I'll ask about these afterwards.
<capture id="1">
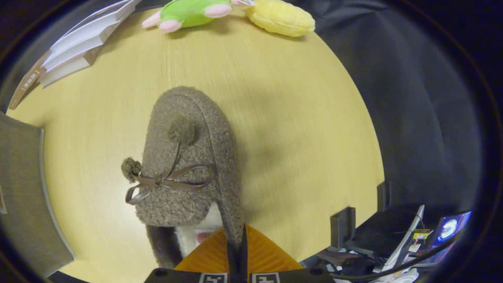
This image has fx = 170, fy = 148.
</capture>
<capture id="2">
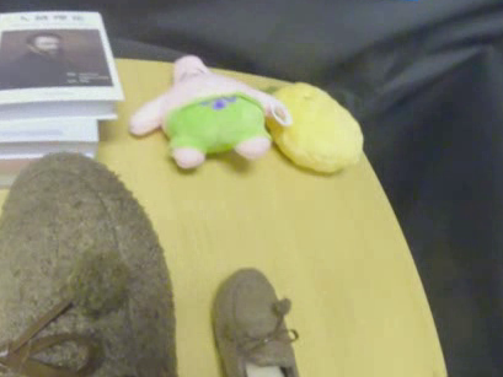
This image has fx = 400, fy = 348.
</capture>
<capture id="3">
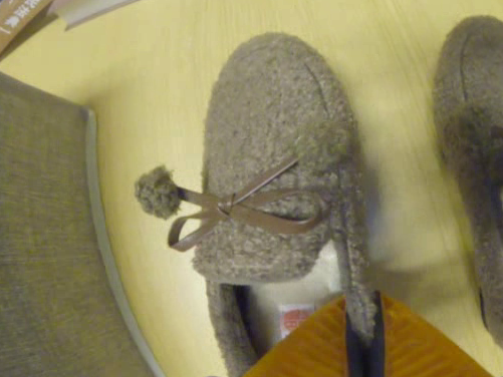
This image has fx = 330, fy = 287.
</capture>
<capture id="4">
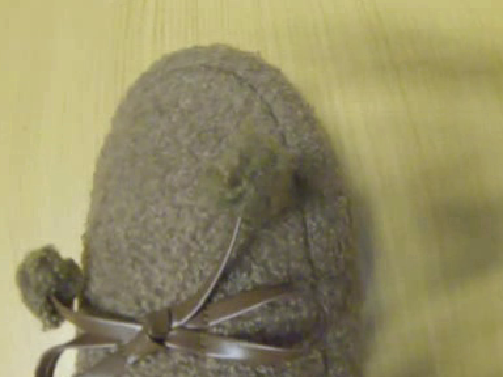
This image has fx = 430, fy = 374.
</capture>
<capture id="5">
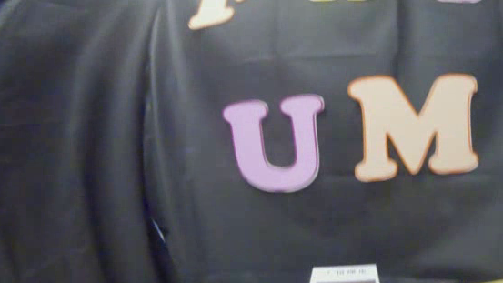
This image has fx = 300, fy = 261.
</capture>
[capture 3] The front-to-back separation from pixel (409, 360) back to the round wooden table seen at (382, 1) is 0.128 metres.
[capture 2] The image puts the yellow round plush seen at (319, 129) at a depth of 0.649 metres.
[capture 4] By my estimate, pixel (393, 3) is 0.210 metres from the camera.
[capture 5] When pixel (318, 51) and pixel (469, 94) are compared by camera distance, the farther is pixel (318, 51).
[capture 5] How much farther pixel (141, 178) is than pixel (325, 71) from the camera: 0.170 metres.
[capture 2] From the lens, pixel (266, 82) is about 0.849 metres away.
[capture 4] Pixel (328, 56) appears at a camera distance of 0.202 metres.
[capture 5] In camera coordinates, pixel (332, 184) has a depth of 0.812 metres.
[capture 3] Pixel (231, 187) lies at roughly 0.145 metres from the camera.
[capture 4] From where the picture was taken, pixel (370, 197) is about 0.180 metres away.
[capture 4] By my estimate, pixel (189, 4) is 0.221 metres from the camera.
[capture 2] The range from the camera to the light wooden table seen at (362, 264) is 0.626 metres.
